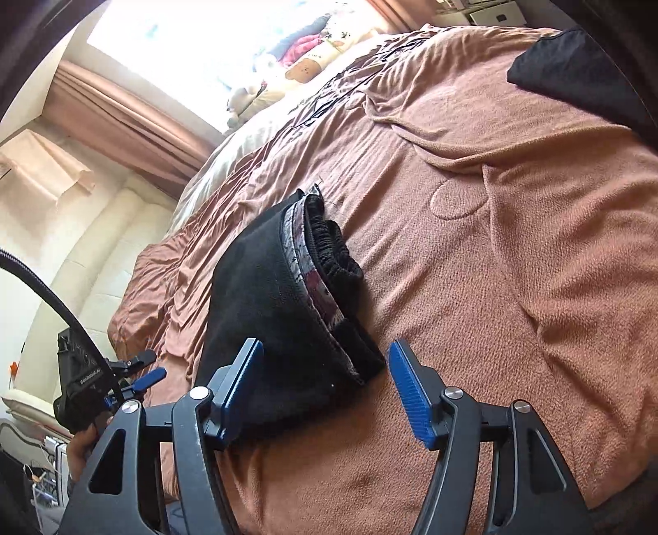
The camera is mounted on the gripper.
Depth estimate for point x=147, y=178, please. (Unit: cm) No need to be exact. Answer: Looks like 133 cm.
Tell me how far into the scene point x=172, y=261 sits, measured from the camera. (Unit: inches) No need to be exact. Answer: That's 39 in.
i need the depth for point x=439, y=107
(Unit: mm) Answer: Somewhere near 248 mm.
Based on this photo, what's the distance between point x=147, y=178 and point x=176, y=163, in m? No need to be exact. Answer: Best guess: 0.28 m.
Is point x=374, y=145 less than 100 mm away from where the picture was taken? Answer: no
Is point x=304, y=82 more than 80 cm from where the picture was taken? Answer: yes
